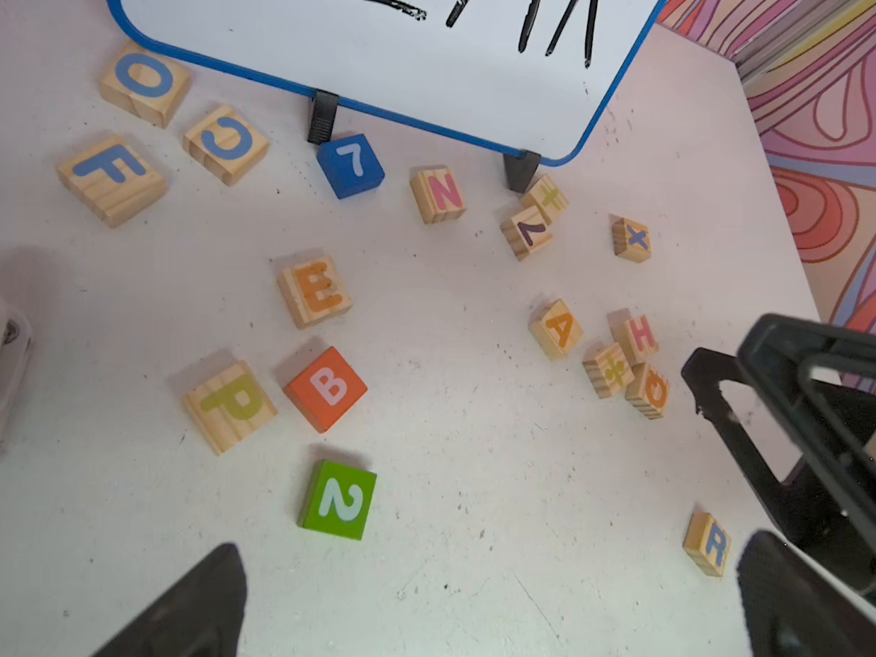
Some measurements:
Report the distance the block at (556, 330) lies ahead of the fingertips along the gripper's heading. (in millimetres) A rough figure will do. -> 230 millimeters.
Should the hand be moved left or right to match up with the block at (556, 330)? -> Right.
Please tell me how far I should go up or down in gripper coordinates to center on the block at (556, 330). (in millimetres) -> Down 80 millimeters.
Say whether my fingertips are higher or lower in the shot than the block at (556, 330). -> Lower.
